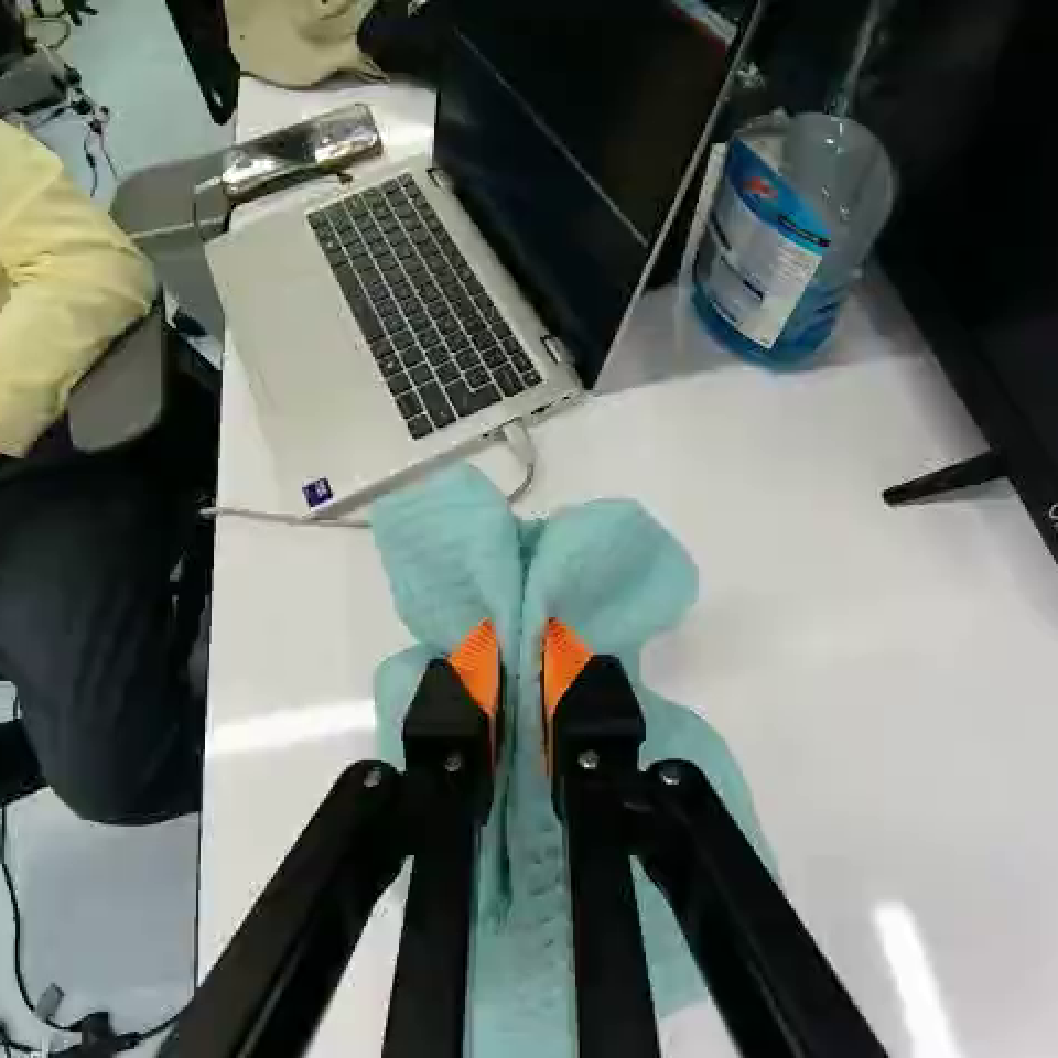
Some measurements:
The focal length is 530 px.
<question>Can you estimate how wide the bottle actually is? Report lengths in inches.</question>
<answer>3.8 inches</answer>
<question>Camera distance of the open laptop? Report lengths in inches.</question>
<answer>16.7 inches</answer>
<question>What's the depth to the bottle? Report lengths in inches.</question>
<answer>11.9 inches</answer>
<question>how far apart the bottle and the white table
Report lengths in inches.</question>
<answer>11.0 inches</answer>
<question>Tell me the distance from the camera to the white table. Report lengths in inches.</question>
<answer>11.2 inches</answer>
